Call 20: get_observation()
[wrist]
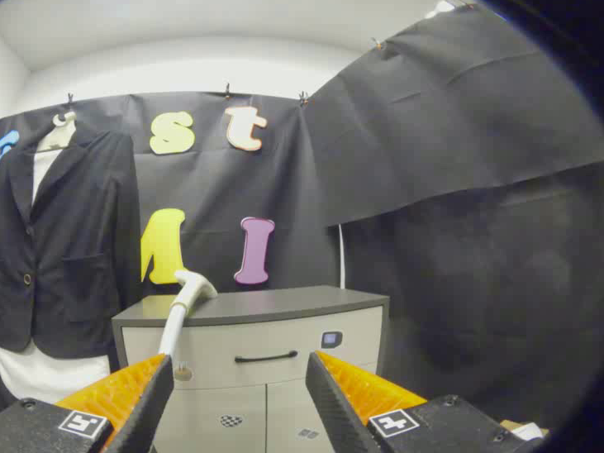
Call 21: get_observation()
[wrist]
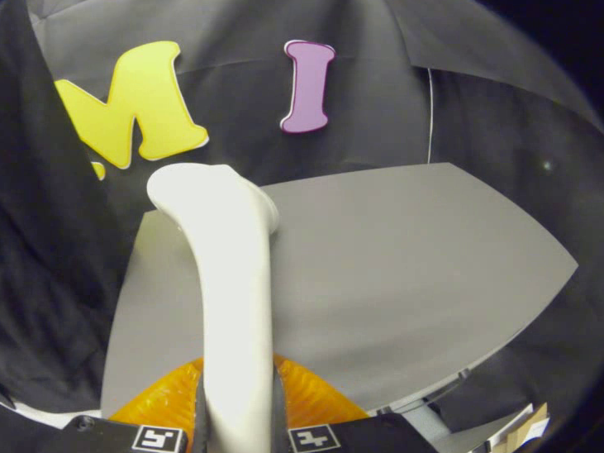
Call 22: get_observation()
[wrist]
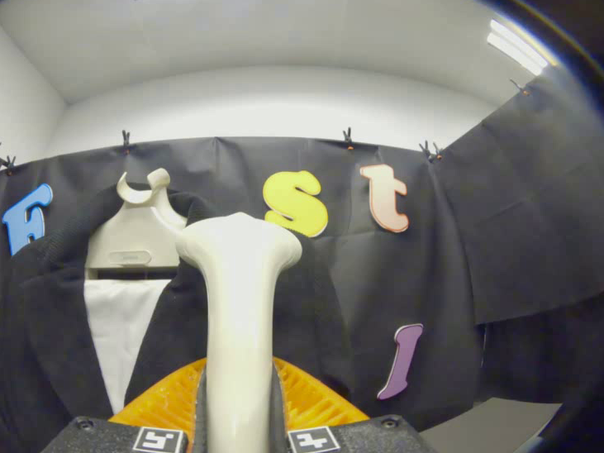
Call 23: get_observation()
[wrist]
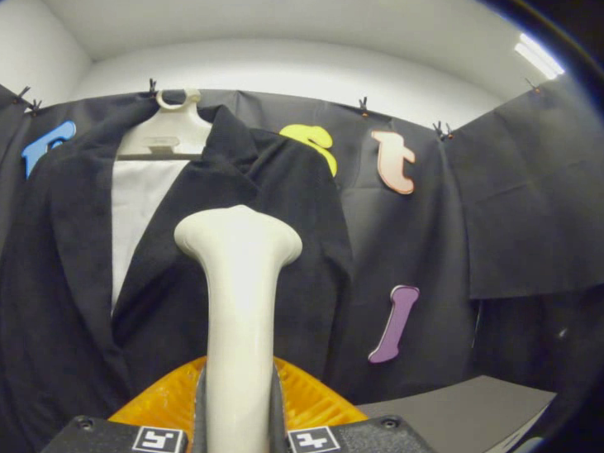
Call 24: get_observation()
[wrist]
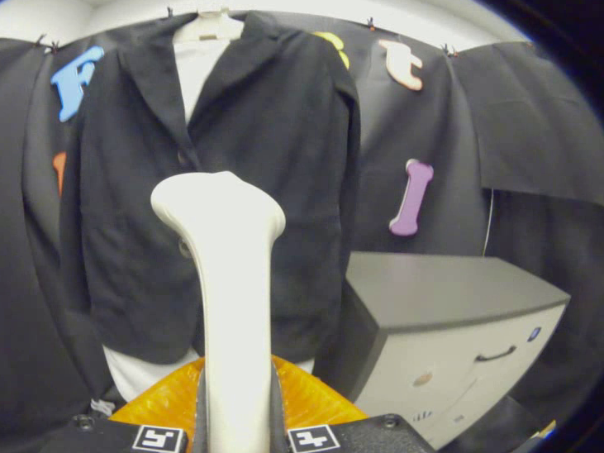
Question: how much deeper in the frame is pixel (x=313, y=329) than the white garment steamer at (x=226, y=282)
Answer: ~21.5 centimeters.

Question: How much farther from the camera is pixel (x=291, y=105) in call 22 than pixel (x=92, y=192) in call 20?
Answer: 64.8 centimeters.

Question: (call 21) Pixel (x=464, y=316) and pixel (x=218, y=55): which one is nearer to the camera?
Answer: Pixel (x=464, y=316).

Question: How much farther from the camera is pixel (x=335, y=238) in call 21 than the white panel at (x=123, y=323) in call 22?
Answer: 7.9 centimeters.

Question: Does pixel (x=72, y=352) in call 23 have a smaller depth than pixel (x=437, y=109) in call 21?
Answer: Yep.

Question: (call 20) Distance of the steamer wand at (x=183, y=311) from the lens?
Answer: ~37.5 centimeters.

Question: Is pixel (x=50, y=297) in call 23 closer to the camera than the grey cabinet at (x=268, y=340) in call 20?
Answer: Yep.

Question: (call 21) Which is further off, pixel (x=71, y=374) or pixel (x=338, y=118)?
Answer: Pixel (x=338, y=118).

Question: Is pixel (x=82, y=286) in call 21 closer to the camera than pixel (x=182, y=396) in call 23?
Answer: Nope.

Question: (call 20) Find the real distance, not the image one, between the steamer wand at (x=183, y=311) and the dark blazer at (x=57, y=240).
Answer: ~33.6 centimeters.

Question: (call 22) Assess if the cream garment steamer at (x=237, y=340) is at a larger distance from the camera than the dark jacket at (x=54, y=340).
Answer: Nope.

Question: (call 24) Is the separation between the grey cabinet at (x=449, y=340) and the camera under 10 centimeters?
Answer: Nope.

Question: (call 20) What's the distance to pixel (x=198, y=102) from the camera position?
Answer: ~109.8 centimeters.

